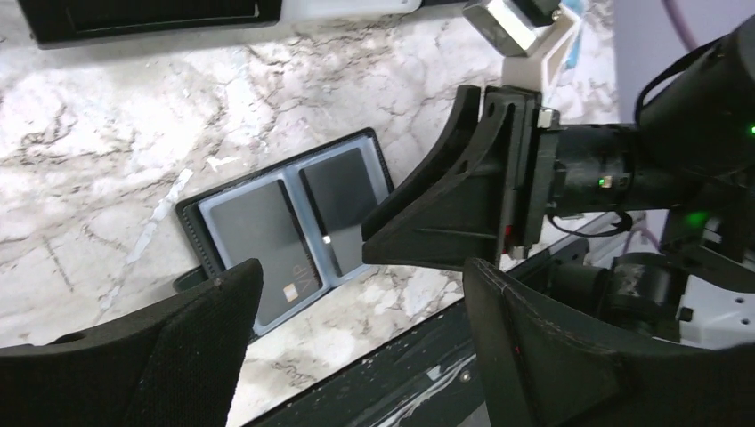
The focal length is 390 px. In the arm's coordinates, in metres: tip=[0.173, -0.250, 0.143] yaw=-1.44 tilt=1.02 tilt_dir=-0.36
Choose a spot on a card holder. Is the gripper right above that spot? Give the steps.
Card holder: pixel (281, 217)
Going straight down, the gripper lands at: (250, 243)
Error right in the picture ≈ 0.021 m
Error up in the picture ≈ 0.016 m
Picture right, in the arm's axes = (cos(yaw), sin(yaw)) = (cos(-1.44), sin(-1.44)) = (0.130, -0.991)
Picture up, in the arm's axes = (-sin(yaw), cos(yaw)) = (0.991, 0.130)
Move = error right * picture right + error up * picture up = 0.021 * (0.130, -0.991) + 0.016 * (0.991, 0.130) = (0.019, -0.019) m
New position = tip + move = (0.173, -0.250) + (0.019, -0.019) = (0.192, -0.269) m
Length of the move = sqrt(0.019^2 + (-0.019)^2) = 0.027 m
Lined up (within 0.02 m)? 0.027 >= 0.02, so no
